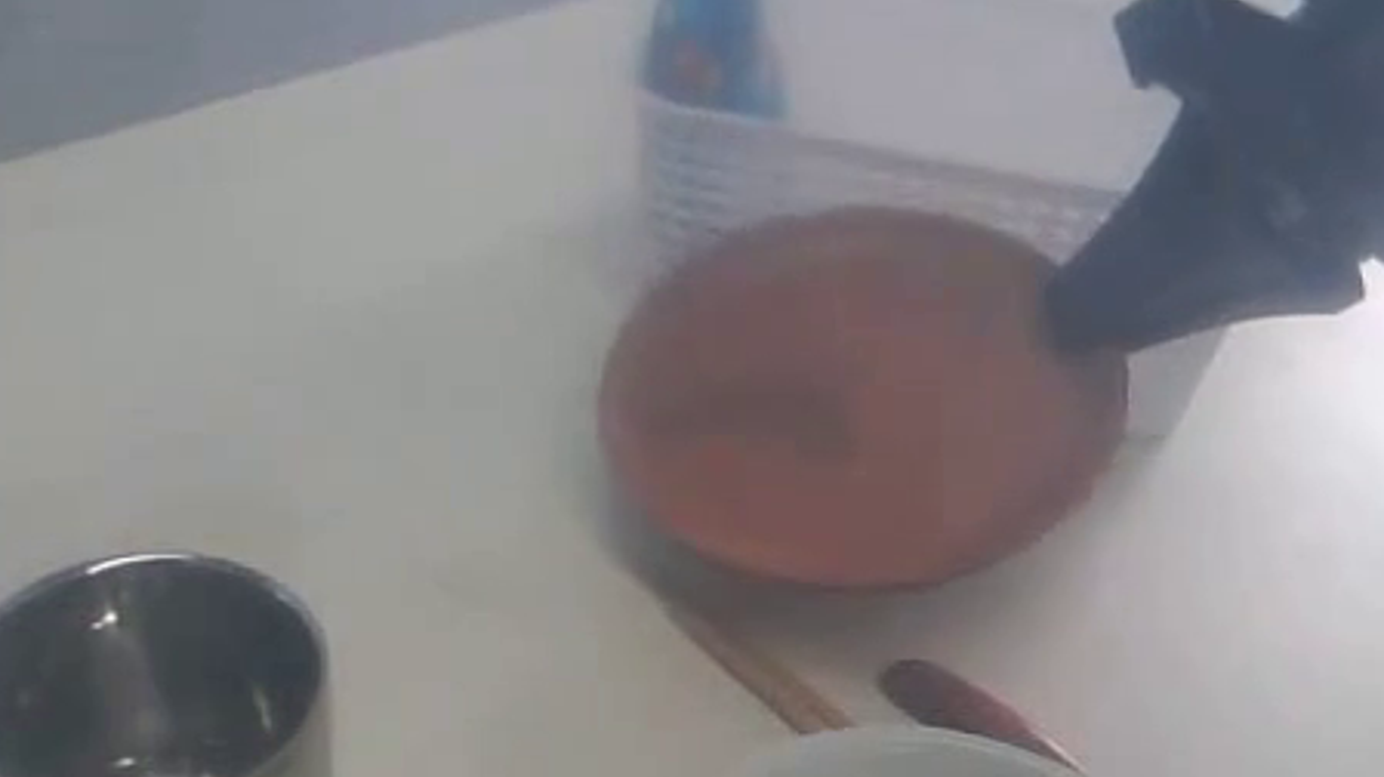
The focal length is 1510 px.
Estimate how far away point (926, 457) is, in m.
0.45
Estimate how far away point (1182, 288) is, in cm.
40.6
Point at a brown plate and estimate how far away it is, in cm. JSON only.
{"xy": [843, 405], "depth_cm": 45.8}
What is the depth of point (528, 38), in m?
0.72
